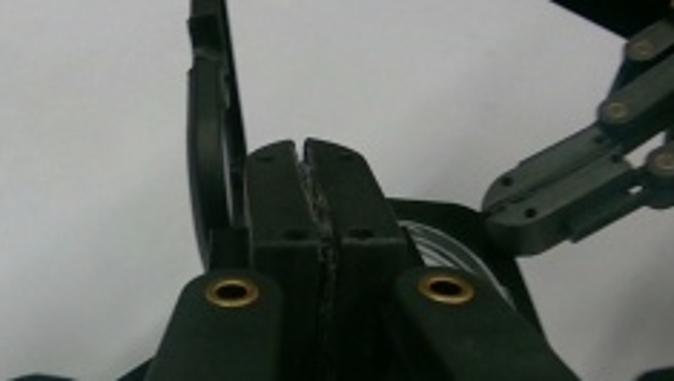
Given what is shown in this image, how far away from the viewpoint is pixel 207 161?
3.98 inches

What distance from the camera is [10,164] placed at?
0.892ft

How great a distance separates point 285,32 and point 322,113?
77 mm

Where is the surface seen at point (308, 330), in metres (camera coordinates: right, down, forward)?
(-0.004, 0.020, 0.087)

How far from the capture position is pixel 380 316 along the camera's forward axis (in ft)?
0.280

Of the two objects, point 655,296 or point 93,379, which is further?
point 655,296

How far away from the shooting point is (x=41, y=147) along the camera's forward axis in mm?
283

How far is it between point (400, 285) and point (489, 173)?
0.290m

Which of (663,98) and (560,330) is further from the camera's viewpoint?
(560,330)

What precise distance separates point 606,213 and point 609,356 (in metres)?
0.135

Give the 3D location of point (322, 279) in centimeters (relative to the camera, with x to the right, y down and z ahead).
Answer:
(-0.2, 1.3, 8.8)

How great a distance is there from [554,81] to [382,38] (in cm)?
12.0

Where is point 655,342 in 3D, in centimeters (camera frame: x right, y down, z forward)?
(14.6, 7.1, 30.8)

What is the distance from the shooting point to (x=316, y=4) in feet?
1.425

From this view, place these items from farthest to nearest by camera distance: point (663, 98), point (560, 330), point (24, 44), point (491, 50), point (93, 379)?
1. point (491, 50)
2. point (24, 44)
3. point (560, 330)
4. point (93, 379)
5. point (663, 98)

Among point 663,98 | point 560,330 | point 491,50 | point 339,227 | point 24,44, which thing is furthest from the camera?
point 491,50

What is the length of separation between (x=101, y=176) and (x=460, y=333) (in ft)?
0.807

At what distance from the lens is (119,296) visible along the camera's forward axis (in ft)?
0.800

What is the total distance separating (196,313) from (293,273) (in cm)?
1.8

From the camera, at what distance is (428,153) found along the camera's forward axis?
0.357 m

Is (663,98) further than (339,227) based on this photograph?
Yes

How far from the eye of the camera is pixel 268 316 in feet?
0.237

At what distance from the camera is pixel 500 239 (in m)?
0.190
